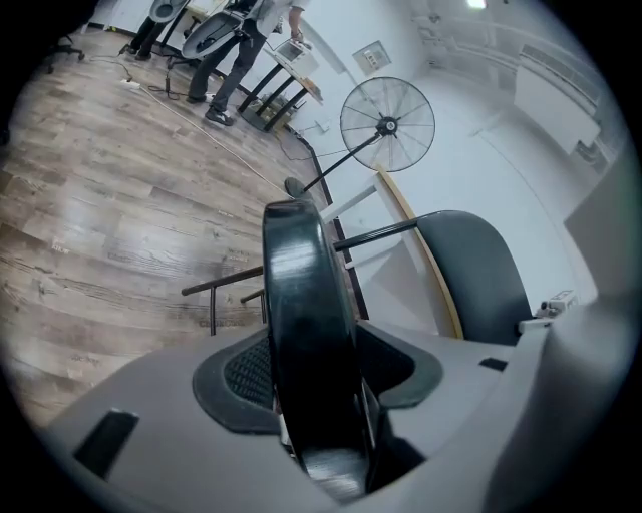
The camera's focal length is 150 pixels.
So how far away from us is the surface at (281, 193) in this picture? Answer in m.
1.3
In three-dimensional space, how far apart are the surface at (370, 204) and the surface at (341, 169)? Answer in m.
0.9
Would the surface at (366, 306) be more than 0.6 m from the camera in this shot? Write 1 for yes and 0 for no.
1
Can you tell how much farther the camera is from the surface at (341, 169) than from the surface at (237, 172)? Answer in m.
1.2
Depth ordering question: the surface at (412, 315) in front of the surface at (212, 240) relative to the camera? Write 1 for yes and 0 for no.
0
